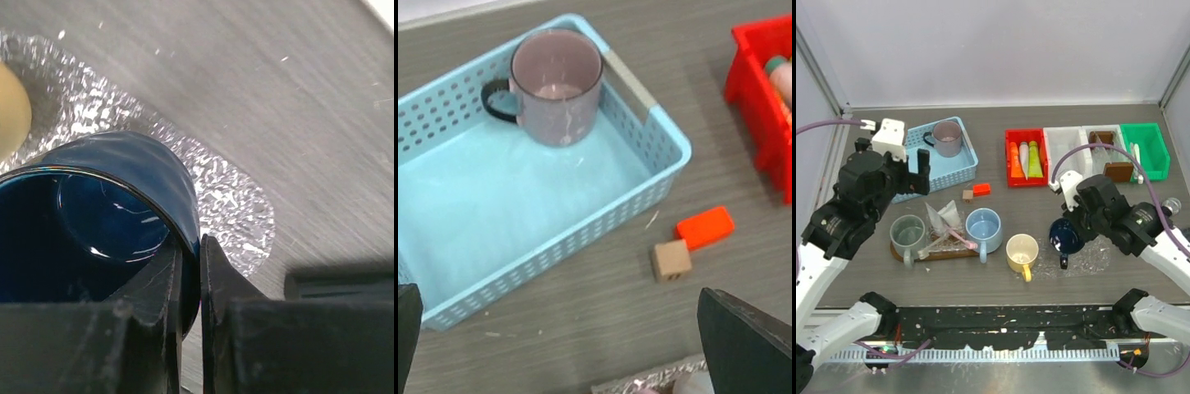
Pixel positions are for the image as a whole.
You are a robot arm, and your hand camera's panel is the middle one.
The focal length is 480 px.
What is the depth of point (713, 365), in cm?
13.2
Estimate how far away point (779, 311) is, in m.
0.449
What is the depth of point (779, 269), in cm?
46.4
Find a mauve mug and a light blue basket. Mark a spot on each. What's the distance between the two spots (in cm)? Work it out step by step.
Mauve mug: pixel (556, 84), depth ≈ 49.9 cm
Light blue basket: pixel (485, 201), depth ≈ 50.7 cm
Offset in the image plane ≈ 14.3 cm
Depth offset = 50.7 - 49.9 = 0.8 cm
Straight-line distance = sqrt(offset in the image plane^2 + depth offset^2) = sqrt(14.3^2 + 0.8^2) = 14.3 cm
